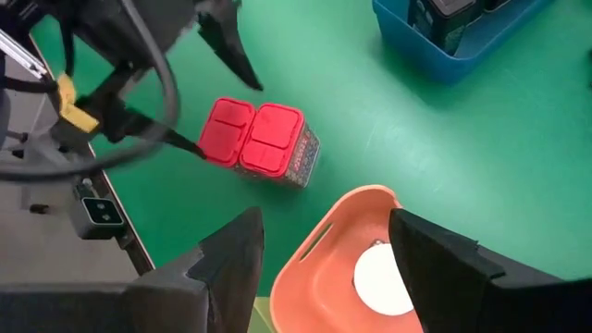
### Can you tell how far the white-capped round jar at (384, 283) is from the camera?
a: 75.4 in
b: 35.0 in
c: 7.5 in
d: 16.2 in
c

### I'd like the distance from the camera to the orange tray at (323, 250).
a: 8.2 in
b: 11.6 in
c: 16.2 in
b

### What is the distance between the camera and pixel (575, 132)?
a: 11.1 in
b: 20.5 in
a

